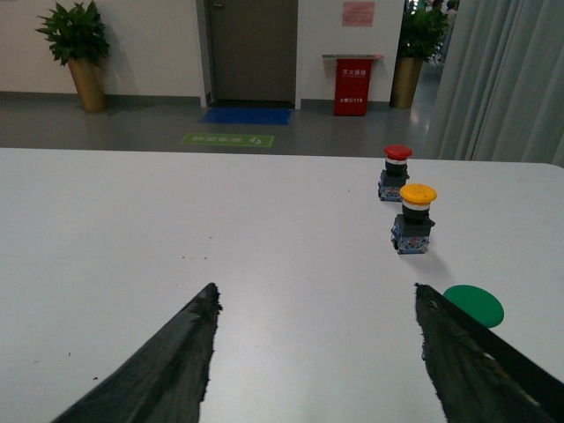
Input: Where along the depth axis is the yellow button at (416,218), counting from the camera? Answer in a sentence.
Output: Along the camera's viewing axis, the yellow button at (416,218) is 377 mm out.
Input: Which is the more distant of the white table at (264,230) and the spot at (91,348)? Answer in a sentence.
Output: Between the white table at (264,230) and the spot at (91,348), the more distant from the lens is the white table at (264,230).
Input: What's the range from the camera to the spot at (508,291)? Answer in a sentence.
Output: From where the picture was taken, the spot at (508,291) is about 354 mm away.
Input: How far back from the lens is the spot at (53,196)? Answer in a sentence.
Output: From the viewpoint of this photo, the spot at (53,196) is 521 mm away.
